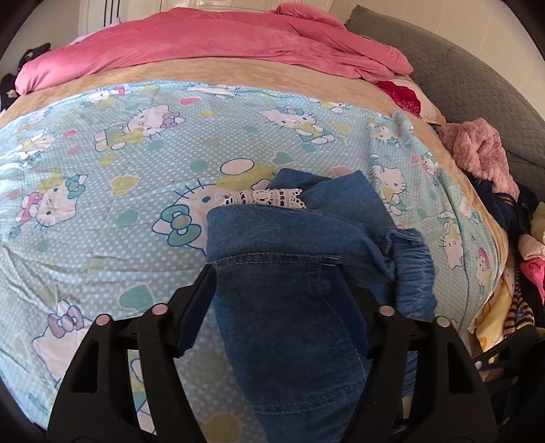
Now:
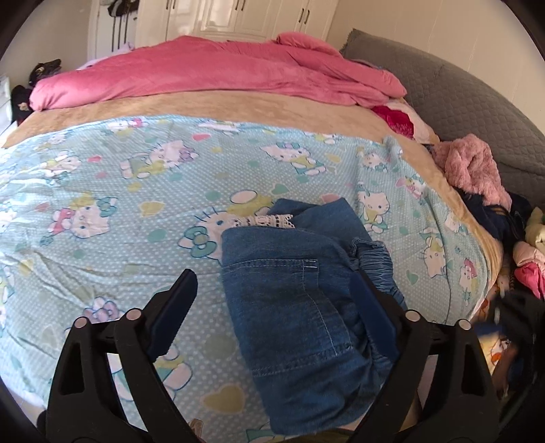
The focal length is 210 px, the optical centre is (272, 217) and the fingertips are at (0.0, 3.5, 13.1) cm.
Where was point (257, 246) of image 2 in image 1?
[255, 235]
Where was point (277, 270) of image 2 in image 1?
[285, 268]
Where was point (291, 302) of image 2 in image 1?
[307, 317]
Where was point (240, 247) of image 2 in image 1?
[232, 235]
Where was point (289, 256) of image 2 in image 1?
[301, 251]
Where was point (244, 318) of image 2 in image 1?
[240, 339]
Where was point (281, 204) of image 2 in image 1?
[285, 176]
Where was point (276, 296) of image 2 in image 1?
[285, 307]
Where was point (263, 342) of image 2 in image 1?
[268, 371]
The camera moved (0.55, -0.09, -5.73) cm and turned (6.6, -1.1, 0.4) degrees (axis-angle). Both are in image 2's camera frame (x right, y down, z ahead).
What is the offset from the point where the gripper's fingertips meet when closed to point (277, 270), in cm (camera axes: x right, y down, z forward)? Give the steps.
Match in image 1: (285, 268)
Lens distortion: small
With the camera's turn undone = (285, 268) rotated by (-6.6, 1.1, -0.4) degrees = (290, 294)
Disparity in y = 294 - 270 = 24 px
Pixels from centre = 294 - 217 = 77 px
Depth = (focal length * move down - pixels from centre * move ahead) / disparity = (210 * (-0.09) - 77 * (-5.73)) / 24 = (-18.9 - (-441.21)) / 24 = 422.31 / 24 = 17.6 cm
Right of the camera = (x - centre x) * depth / focal length = (277 - 272) * 17.6 / 210 = 0.4 cm
Down from the camera = (y - centre y) * depth / focal length = (270 - 217) * 17.6 / 210 = 4.4 cm
From the fingertips = (right, down, depth) - fingertips = (0.4, 4.4, 17.6) - (0.0, 3.5, 13.1) = (0.4, 0.9, 4.5) cm
Between the fingers? no
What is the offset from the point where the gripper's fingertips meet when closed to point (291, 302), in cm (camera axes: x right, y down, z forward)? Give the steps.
Match in image 1: (307, 317)
Lens distortion: small
With the camera's turn undone = (307, 317) rotated by (-6.6, 1.1, -0.4) degrees = (314, 349)
Disparity in y = 349 - 302 = 47 px
Pixels from centre = 349 - 217 = 132 px
Depth = (focal length * move down - pixels from centre * move ahead) / disparity = (210 * (-0.09) - 132 * (-5.73)) / 47 = (-18.9 - (-756.36)) / 47 = 737.46 / 47 = 15.7 cm
Right of the camera ~ 1.6 cm
Down from the camera ~ 6.7 cm
From the fingertips = (right, down, depth) - fingertips = (1.6, 6.7, 15.7) - (0.0, 3.5, 13.1) = (1.6, 3.2, 2.6) cm
Between the fingers? no
